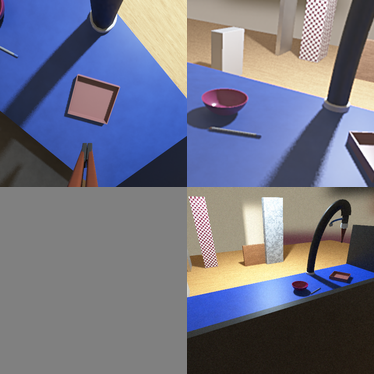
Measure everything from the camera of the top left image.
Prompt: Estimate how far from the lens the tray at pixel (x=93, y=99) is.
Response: about 474 mm

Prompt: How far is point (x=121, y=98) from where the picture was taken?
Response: about 472 mm

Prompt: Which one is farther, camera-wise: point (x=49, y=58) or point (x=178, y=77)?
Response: point (x=178, y=77)

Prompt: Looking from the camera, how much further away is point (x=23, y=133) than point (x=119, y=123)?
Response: about 374 mm

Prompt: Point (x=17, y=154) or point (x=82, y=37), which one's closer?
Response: point (x=82, y=37)

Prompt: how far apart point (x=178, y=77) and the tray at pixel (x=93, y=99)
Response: about 949 mm

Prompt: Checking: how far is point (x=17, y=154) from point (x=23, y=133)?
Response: about 168 mm

